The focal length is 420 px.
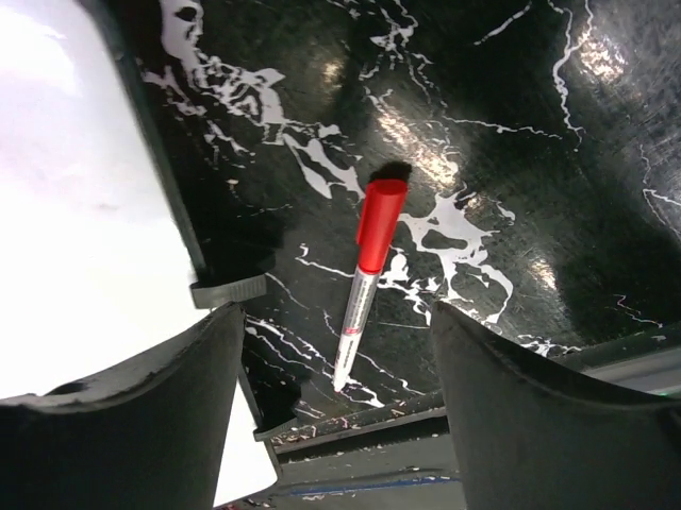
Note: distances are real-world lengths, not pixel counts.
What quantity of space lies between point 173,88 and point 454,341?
5.15 inches

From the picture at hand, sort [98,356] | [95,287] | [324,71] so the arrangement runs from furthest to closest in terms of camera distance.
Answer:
1. [98,356]
2. [95,287]
3. [324,71]

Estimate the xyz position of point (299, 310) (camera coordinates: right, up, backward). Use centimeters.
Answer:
(-2.4, -2.8, -22.6)

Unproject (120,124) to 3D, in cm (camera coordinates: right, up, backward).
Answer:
(-6.6, 4.0, -12.2)

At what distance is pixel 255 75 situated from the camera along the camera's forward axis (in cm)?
13.8

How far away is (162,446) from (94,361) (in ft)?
0.44

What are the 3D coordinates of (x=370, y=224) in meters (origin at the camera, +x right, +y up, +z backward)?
(0.010, 0.013, -0.157)

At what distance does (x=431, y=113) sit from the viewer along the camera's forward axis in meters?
0.13

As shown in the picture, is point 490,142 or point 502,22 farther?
point 490,142

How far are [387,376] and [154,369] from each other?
18.3cm

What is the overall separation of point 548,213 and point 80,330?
0.622 feet

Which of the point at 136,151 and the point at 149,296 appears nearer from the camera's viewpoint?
the point at 136,151

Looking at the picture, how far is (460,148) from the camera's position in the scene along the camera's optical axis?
5.42 inches

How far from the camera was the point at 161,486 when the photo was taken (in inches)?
3.16

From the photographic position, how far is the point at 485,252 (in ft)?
0.54

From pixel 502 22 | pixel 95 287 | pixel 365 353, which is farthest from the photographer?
pixel 365 353

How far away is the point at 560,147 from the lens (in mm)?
129

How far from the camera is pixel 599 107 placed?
0.388 feet

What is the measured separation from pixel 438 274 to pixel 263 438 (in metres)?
0.18

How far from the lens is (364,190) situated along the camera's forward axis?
0.16 metres

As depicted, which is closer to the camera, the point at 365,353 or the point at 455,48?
the point at 455,48

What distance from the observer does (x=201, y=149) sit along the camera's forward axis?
16.5 centimetres

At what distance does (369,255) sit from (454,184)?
43 mm
